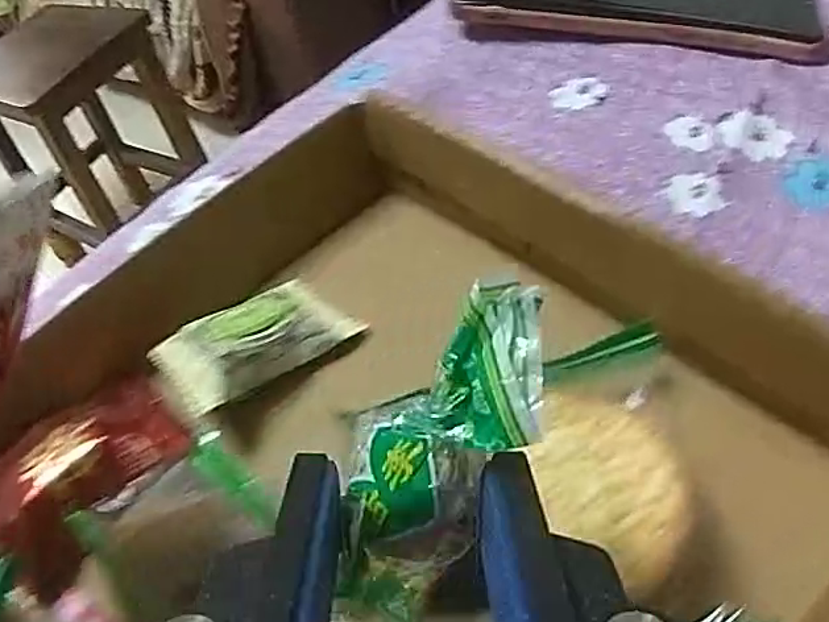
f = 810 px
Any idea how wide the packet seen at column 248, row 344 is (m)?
0.024 meters
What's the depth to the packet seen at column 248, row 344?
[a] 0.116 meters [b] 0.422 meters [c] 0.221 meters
c
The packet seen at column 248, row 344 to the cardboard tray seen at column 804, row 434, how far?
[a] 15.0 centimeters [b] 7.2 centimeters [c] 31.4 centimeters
a
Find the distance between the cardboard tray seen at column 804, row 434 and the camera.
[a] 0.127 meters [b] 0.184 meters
b
